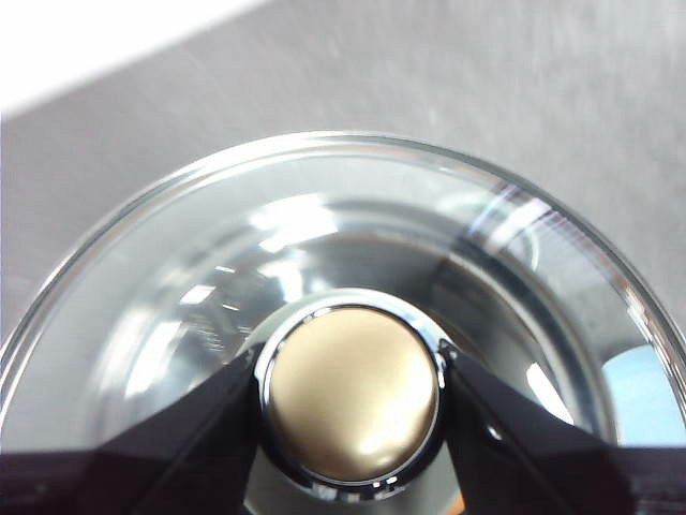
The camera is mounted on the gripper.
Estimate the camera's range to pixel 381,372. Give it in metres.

0.104 m

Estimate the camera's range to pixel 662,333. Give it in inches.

6.0 in

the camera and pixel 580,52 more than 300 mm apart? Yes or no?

yes

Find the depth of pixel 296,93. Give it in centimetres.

55.0 cm

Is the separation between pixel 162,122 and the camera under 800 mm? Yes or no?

yes

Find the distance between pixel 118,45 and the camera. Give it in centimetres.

54.3 cm

